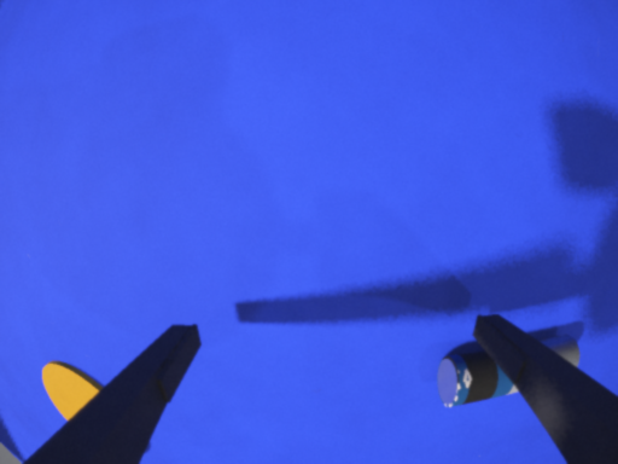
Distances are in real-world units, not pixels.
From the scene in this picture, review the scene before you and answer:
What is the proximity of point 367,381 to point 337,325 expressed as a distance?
0.031 meters

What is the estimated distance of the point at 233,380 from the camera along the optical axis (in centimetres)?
10.9

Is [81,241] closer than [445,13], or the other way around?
[445,13]

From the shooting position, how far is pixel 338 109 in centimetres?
8.3

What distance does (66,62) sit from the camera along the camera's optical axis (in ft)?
0.255

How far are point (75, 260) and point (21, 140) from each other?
0.226 ft

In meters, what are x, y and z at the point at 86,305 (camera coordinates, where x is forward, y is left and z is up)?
(0.104, 0.104, -0.034)

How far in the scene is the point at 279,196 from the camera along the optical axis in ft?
0.295

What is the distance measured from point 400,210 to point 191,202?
6.9cm

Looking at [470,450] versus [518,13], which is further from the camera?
[470,450]

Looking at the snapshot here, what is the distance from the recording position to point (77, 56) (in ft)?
0.254

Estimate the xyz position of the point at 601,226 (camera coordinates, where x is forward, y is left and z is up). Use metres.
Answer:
(0.087, -0.138, 0.003)

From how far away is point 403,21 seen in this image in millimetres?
74

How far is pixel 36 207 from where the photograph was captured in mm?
94

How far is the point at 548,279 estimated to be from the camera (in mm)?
94

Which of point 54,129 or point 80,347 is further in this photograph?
point 80,347

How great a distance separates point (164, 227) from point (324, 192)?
0.186 ft

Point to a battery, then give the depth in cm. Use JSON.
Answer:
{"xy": [485, 375], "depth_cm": 8.5}
